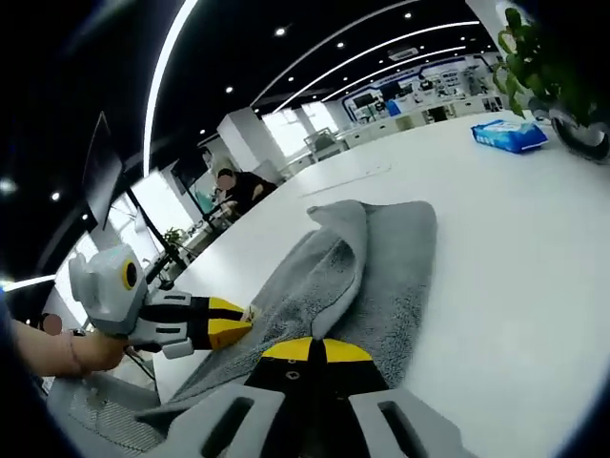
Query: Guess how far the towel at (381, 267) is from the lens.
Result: The camera is 0.143 m from the towel at (381, 267).
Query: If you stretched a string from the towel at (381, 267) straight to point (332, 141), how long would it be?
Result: I'd say 2.776 m.
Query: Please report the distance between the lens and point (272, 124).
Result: Estimated at 4.632 m.
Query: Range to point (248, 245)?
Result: The camera is 0.476 m from point (248, 245).
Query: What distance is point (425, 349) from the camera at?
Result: The camera is 0.096 m from point (425, 349).
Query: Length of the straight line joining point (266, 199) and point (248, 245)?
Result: That's roughly 0.576 m.
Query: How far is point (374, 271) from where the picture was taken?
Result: Roughly 0.143 m.
